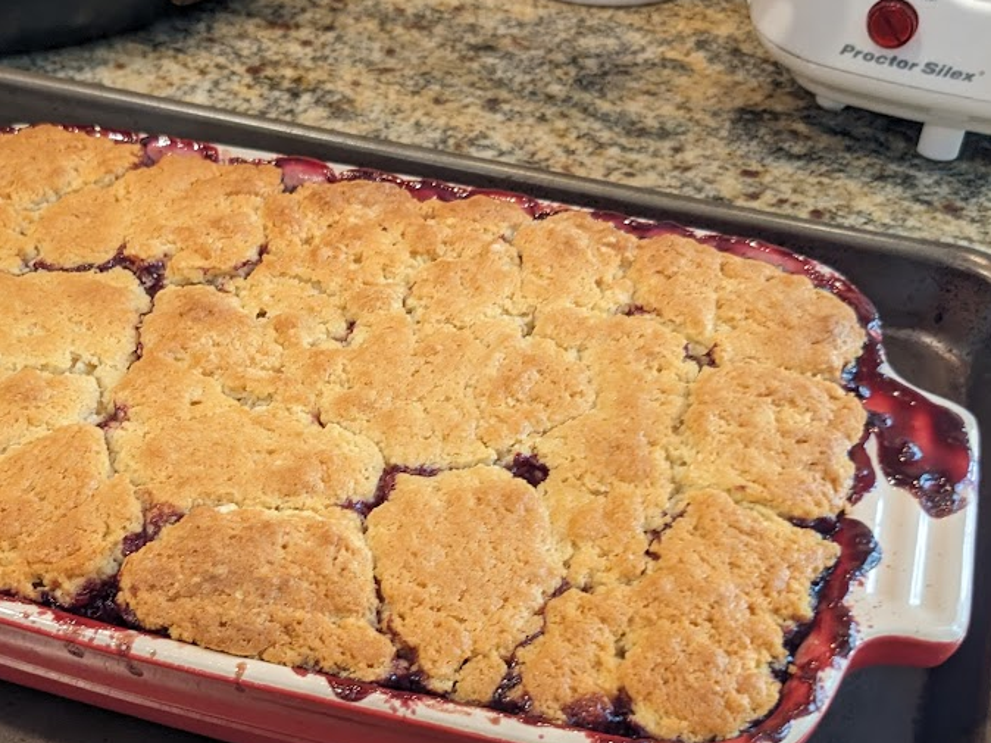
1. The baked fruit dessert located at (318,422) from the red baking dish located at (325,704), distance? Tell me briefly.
About 9.0 cm, straight-line.
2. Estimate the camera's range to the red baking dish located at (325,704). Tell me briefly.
Estimated at 35.6 cm.
